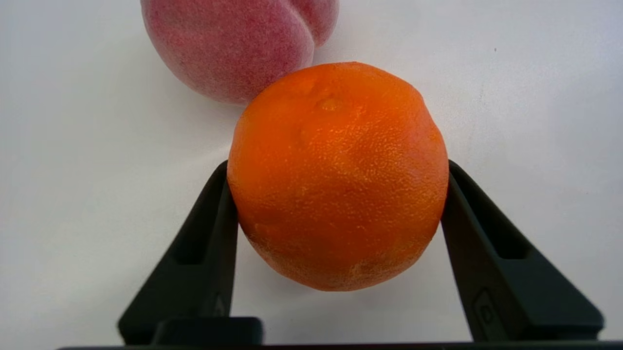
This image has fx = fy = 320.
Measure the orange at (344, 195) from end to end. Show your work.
Real size ≈ 6.7 cm
Edges: (309, 67), (370, 285)
Apparent size = √((370 − 309)² + (285 − 67)²) = 226 px
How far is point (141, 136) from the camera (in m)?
0.155
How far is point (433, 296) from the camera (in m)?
0.148
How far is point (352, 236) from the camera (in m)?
0.080
